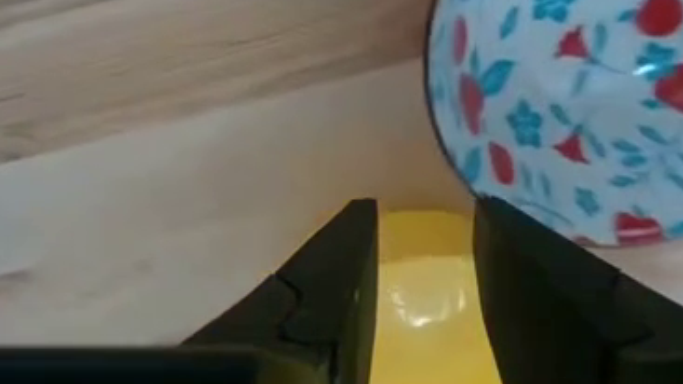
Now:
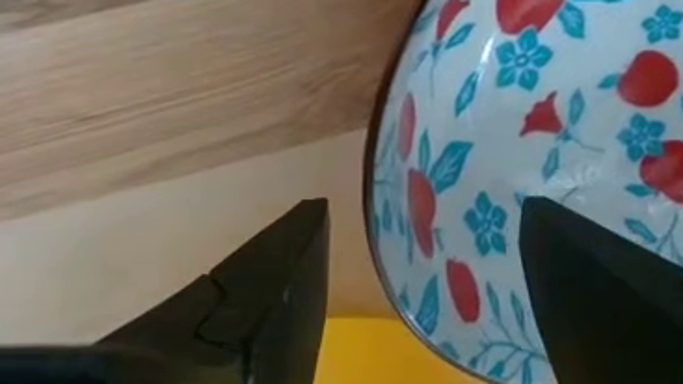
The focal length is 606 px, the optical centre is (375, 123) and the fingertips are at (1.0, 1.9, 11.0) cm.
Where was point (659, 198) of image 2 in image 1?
[669, 110]
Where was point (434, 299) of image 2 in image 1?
[478, 164]
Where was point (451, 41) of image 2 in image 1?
out of view
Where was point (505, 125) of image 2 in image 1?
[541, 49]
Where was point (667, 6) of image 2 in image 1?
out of view
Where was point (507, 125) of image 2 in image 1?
[543, 49]
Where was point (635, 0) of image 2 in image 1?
out of view
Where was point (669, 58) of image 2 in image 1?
out of view
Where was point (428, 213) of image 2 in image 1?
[477, 107]
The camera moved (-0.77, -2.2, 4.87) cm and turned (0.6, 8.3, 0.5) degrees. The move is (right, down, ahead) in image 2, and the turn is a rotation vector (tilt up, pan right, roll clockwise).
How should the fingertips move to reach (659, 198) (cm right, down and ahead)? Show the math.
Same point in image 1: (669, 110)
Lens distortion: small
Without the rotation = (669, 110) rotated by (-0.6, -8.3, -0.5) degrees = (567, 115)
Shift in x = 567 - 659 = -92 px
Pixels from centre = 567 - 375 = 192 px
Depth = (focal length * move right - pixels from centre * move ahead) / shift = (606 * (-0.77) - 192 * 4.87) / (-92) = (-466.62 - 935.04) / (-92) = -1401.66 / (-92) = 15.2 cm
Right of the camera = (x - centre x) * depth / focal length = (659 - 375) * 15.2 / 606 = 7.1 cm
Down from the camera = (y - centre y) * depth / focal length = (198 - 123) * 15.2 / 606 = 1.9 cm
Offset = (right, down, depth) - fingertips = (7.1, 1.9, 15.2) - (1.0, 1.9, 11.0) = (6.1, 0.0, 4.2) cm
Between the fingers? no
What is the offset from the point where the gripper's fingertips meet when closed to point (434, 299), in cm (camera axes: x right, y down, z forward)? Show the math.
Same point in image 1: (478, 164)
Lens distortion: small
Without the rotation = (478, 164) rotated by (-0.6, -8.3, -0.5) degrees = (390, 169)
Shift in y = 169 - 299 = -130 px
Pixels from centre = 169 - 123 = 46 px
Depth = (focal length * move down - pixels from centre * move ahead) / shift = (606 * (-2.2) - 46 * 4.87) / (-130) = (-1333.2 - 224.02) / (-130) = -1557.22 / (-130) = 12.0 cm
Right of the camera = (x - centre x) * depth / focal length = (434 - 375) * 12.0 / 606 = 1.2 cm
Down from the camera = (y - centre y) * depth / focal length = (299 - 123) * 12.0 / 606 = 3.5 cm
Offset = (right, down, depth) - fingertips = (1.2, 3.5, 12.0) - (1.0, 1.9, 11.0) = (0.2, 1.6, 1.0) cm
Between the fingers? maybe
